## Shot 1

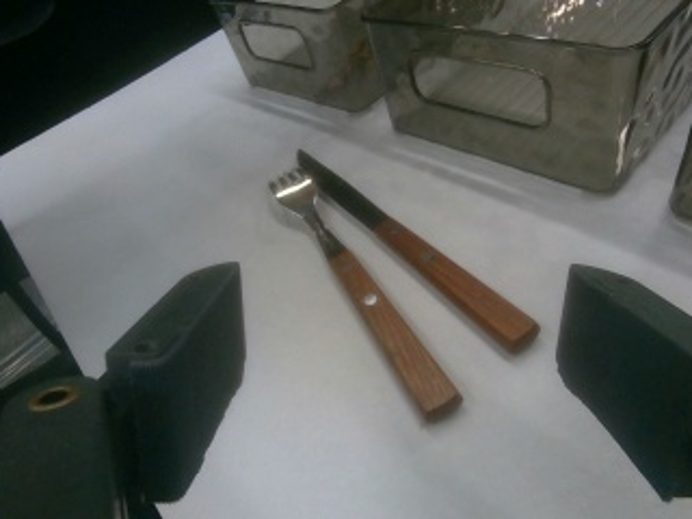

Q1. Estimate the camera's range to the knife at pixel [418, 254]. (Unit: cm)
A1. approx. 22.7 centimetres

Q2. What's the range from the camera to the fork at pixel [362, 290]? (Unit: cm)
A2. approx. 22.1 centimetres

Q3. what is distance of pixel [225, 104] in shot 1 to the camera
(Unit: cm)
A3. approx. 41.6 centimetres

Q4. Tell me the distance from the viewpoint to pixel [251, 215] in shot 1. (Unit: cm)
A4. approx. 29.9 centimetres

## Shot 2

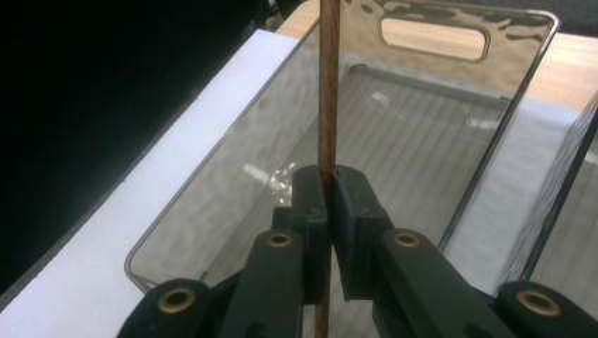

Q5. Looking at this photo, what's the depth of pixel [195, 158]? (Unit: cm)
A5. approx. 32.1 centimetres

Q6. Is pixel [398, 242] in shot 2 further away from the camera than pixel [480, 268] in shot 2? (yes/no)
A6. no

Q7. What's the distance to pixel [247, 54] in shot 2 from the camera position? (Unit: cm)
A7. approx. 37.7 centimetres

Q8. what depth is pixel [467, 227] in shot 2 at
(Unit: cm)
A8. approx. 20.7 centimetres

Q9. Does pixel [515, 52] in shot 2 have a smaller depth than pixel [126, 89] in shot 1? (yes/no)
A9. yes

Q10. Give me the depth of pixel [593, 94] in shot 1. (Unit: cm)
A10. approx. 19.2 centimetres

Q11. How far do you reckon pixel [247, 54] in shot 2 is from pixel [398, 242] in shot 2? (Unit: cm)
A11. approx. 35.7 centimetres

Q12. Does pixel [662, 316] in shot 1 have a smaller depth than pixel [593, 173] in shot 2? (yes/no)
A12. yes

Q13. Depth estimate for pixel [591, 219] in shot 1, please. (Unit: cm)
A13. approx. 22.2 centimetres

